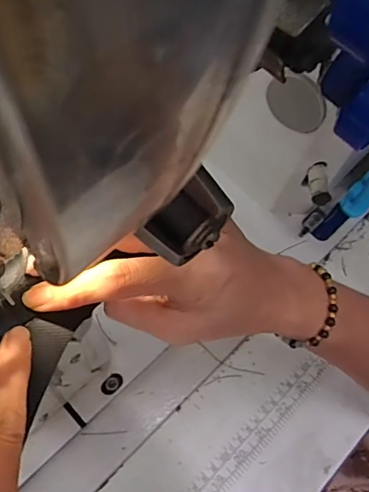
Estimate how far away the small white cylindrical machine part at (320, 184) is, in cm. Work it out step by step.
Edge pixels: (315, 162), (322, 206)
Real size ≈ 3.5 cm
Size in pixels = √((322 - 315)² + (206 - 162)²) = 45 px
Focal length ≈ 480 px
Depth = focal length × real size / size in pixels = 480 × 3.5 / 45 = 37.3 cm
